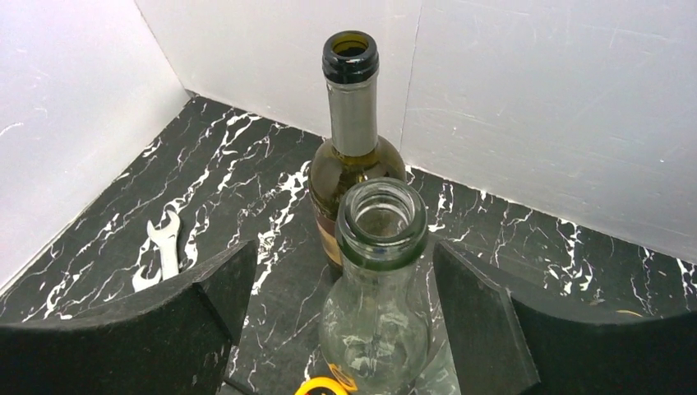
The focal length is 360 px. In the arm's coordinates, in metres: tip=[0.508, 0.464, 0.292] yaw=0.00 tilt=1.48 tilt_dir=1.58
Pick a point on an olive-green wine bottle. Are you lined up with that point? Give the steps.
Olive-green wine bottle: at (353, 115)
Going straight down, the gripper lands at: (344, 246)
Offset right in the picture ≈ 0.004 m
Offset up in the picture ≈ 0.081 m
Picture right, in the arm's axes = (cos(yaw), sin(yaw)) = (cos(0.00), sin(0.00)) = (1.000, 0.000)
Picture up, in the arm's axes = (-sin(yaw), cos(yaw)) = (0.000, 1.000)
Move = offset right · picture right + offset up · picture up = 0.004 · (1.000, 0.000) + 0.081 · (0.000, 1.000) = (0.004, 0.081) m
New position = tip + move = (0.508, 0.464) + (0.004, 0.081) = (0.512, 0.545) m
Distance to move = √(0.004² + 0.081²) = 0.081 m
Lined up (within 0.02 m)? 0.081 ≥ 0.02, so no
